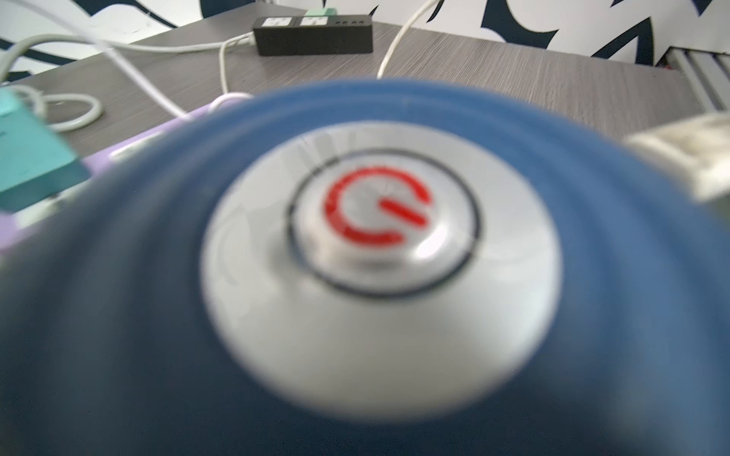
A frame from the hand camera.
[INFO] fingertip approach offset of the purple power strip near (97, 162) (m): 0.10
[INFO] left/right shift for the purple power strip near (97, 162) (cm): left by 17
